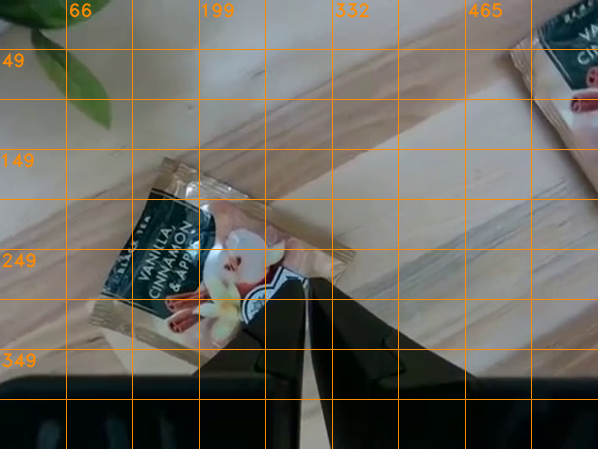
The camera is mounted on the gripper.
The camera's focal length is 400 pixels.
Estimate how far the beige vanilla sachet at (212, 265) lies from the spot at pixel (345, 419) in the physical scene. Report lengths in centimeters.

8.5

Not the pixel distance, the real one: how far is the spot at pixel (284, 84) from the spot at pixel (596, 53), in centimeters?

10.4

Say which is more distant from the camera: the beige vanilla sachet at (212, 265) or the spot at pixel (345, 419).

beige vanilla sachet at (212, 265)

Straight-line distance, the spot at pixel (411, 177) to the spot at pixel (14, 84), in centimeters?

14.0

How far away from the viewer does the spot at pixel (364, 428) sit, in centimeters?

6.2

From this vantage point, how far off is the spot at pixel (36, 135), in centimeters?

13.2

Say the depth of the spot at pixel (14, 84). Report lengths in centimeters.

12.9

